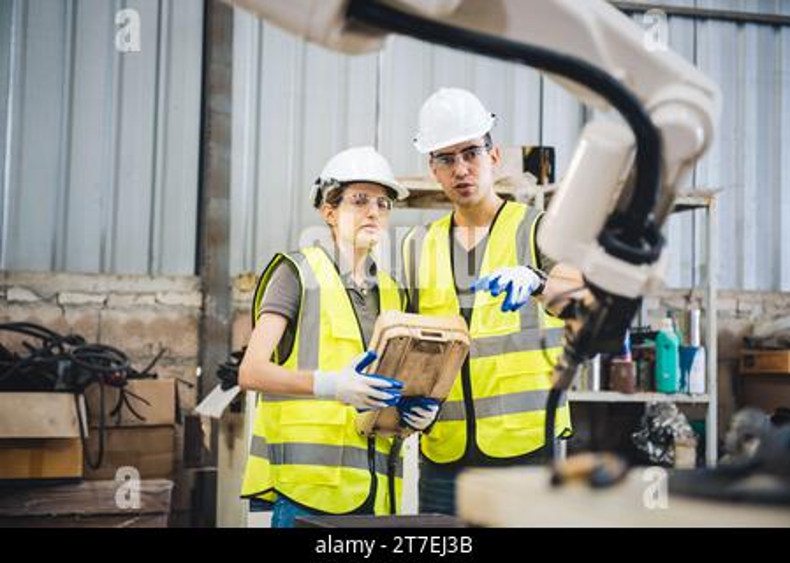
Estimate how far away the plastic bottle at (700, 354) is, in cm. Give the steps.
Edge pixels: (697, 308), (696, 394)
Real size ≈ 31.9 cm
Size in pixels = √((697 − 696)² + (394 − 308)²) = 86 px
Focal length ≈ 970 px
Distance = focal length × real size ÷ size in pixels = 970 × 31.9 ÷ 86 = 359.8 cm
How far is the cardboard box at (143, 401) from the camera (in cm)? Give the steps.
Edge pixels: (87, 404), (178, 400)
Real size ≈ 31.8 cm
Size in pixels = √((178 − 87)² + (404 − 400)²) = 91 px
Distance = focal length × real size ÷ size in pixels = 970 × 31.8 ÷ 91 = 339.0 cm
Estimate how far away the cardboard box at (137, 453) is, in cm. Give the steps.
Edge pixels: (84, 453), (177, 451)
Real size ≈ 32.6 cm
Size in pixels = √((177 − 84)² + (453 − 451)²) = 93 px
Distance = focal length × real size ÷ size in pixels = 970 × 32.6 ÷ 93 = 340.0 cm
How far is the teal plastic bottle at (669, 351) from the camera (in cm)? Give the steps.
Edge pixels: (667, 317), (667, 394)
Real size ≈ 28.1 cm
Size in pixels = 394 − 317 = 77 px
Distance = focal length × real size ÷ size in pixels = 970 × 28.1 ÷ 77 = 354.0 cm
